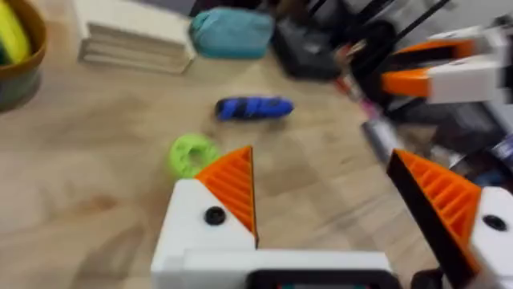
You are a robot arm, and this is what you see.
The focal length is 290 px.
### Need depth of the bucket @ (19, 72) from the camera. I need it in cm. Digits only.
30.5

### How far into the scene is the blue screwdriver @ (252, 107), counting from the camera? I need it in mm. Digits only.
587

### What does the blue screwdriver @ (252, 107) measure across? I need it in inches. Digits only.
1.9

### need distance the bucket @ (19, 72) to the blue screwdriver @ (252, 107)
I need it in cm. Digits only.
37.2

